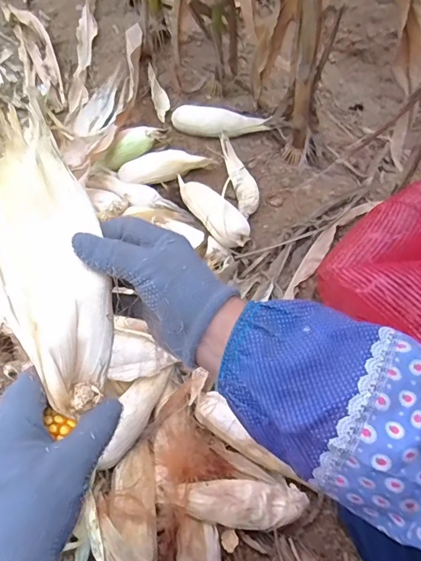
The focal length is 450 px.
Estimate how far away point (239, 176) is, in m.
0.917
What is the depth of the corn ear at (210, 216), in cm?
88.6
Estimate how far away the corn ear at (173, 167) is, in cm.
100.5
